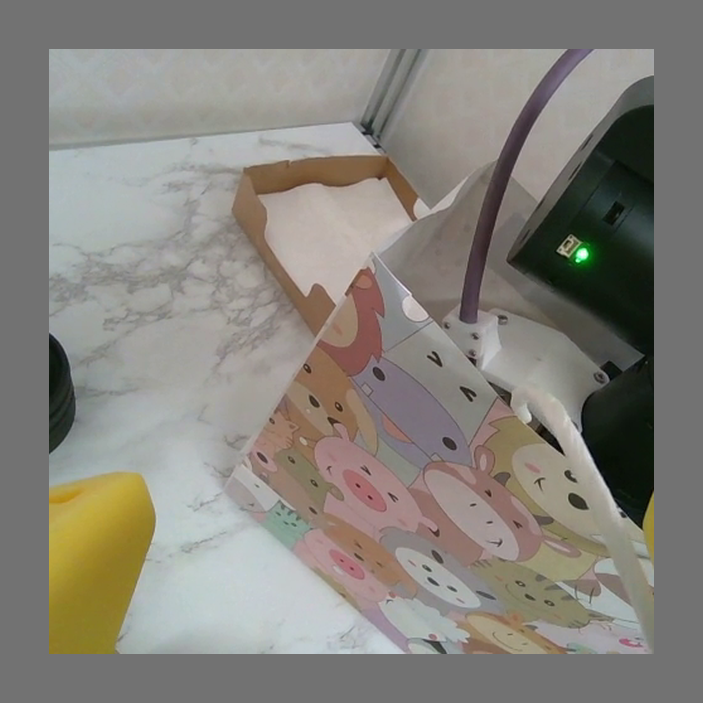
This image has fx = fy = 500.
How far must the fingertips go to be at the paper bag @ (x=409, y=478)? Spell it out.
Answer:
thirteen centimetres
